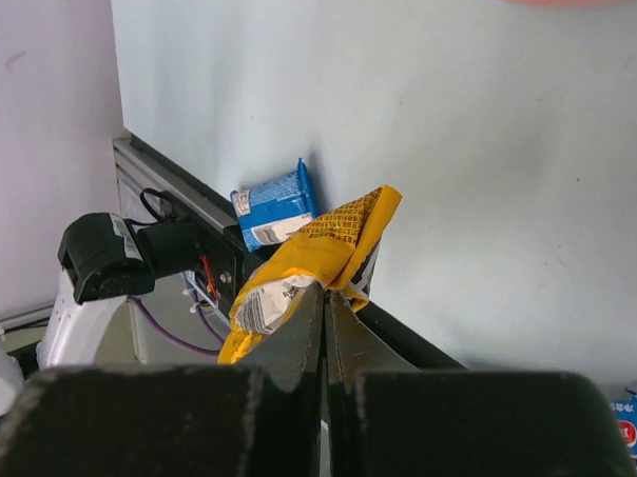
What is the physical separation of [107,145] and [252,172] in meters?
0.423

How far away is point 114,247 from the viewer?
417mm

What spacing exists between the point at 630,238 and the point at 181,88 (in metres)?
0.450

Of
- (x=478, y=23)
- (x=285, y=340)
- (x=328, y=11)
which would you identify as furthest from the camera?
(x=328, y=11)

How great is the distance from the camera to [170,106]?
50.6cm

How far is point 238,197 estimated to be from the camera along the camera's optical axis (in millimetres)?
389

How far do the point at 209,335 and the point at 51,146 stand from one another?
0.386m

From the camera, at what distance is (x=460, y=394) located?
33 mm

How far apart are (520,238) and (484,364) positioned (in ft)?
0.276

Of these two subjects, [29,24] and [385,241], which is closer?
[385,241]

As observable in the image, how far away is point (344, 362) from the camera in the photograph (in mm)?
78

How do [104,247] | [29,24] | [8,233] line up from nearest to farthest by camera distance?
1. [104,247]
2. [29,24]
3. [8,233]

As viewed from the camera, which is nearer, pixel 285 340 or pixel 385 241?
pixel 285 340

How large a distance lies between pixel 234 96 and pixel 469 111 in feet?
0.806

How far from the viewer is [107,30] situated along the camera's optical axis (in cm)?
61.8

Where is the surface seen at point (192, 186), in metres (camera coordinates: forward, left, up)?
(0.519, 0.157, 0.064)

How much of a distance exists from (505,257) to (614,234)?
0.053 metres

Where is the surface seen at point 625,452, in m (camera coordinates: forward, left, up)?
(0.030, -0.024, -0.016)

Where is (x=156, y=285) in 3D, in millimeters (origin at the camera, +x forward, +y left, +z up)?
(714, 279, -82)

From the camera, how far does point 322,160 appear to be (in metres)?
0.318

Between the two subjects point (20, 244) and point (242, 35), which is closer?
point (242, 35)

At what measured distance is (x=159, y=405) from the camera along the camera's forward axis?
0.033 metres

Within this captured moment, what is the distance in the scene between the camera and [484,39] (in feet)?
0.670
